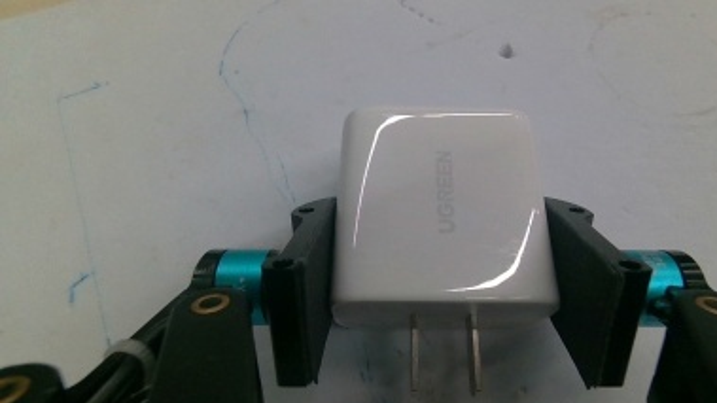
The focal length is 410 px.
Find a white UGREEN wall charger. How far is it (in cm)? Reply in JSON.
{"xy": [443, 246], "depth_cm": 8.4}
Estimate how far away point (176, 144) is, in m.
0.127
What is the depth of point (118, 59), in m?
0.143
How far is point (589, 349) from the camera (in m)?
0.075
